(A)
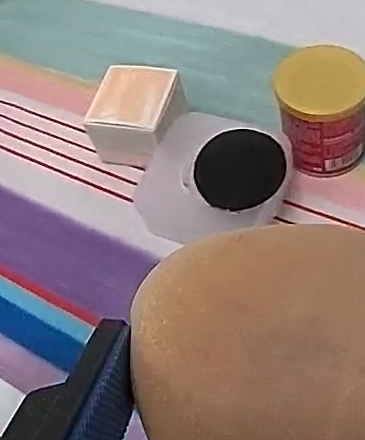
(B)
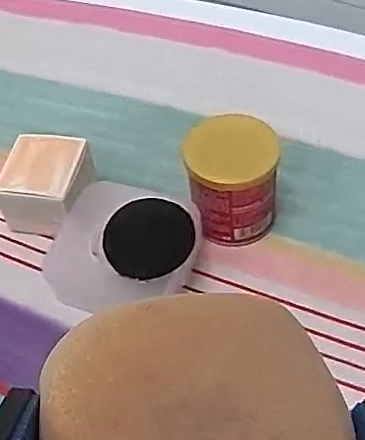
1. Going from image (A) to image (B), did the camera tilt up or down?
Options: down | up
up
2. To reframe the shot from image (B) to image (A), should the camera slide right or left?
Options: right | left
left
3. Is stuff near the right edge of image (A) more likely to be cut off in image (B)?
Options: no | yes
no
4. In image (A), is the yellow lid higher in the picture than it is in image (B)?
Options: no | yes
yes
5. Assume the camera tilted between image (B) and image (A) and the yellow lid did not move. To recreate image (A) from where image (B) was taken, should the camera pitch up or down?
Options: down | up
down
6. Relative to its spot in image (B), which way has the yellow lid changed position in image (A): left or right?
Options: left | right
right
